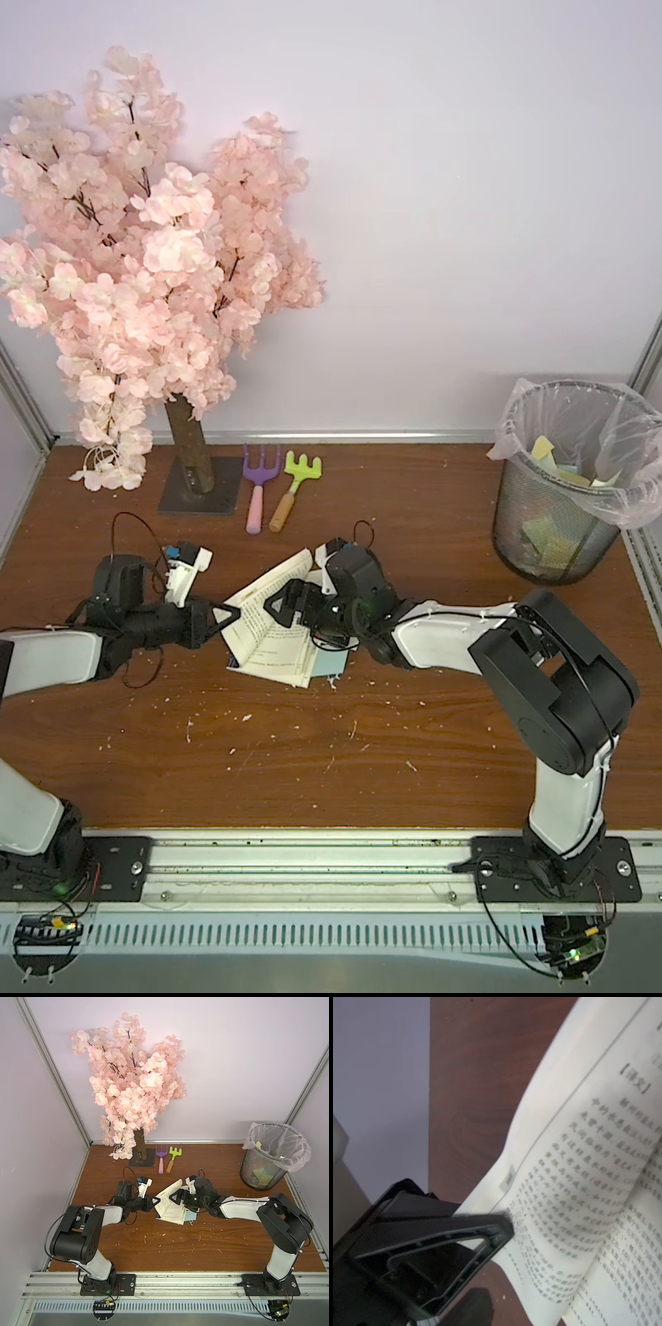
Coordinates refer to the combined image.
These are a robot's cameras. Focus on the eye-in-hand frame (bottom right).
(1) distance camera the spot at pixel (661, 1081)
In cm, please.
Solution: 7.2 centimeters.
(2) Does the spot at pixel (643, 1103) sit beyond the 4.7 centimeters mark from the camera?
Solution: Yes.
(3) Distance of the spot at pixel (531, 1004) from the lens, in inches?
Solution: 8.7 inches.
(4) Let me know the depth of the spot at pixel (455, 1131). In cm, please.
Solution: 41.9 centimeters.
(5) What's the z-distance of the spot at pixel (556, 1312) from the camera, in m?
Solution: 0.158 meters.
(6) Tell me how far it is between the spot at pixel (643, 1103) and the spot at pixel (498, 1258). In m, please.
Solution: 0.135 meters.
